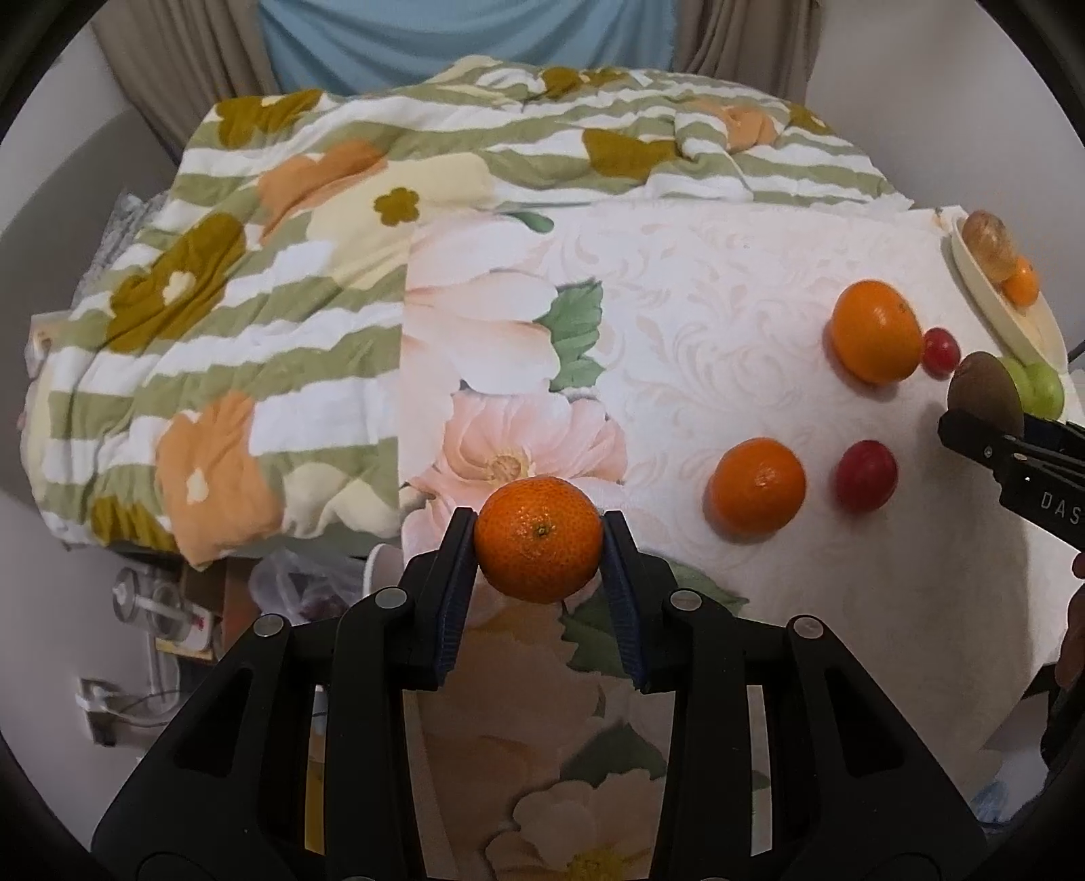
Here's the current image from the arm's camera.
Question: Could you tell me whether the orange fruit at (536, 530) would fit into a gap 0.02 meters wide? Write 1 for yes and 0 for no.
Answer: 0

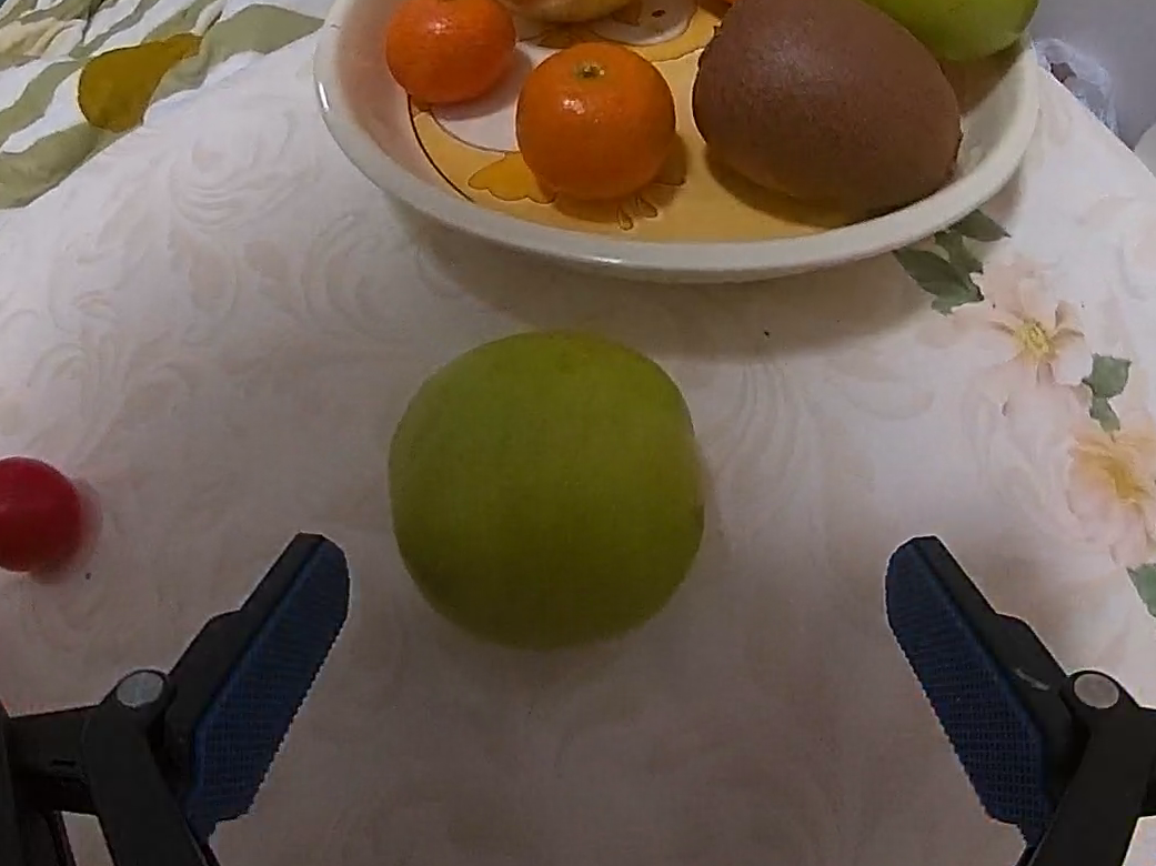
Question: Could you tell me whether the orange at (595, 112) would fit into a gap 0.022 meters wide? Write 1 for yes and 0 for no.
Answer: 0

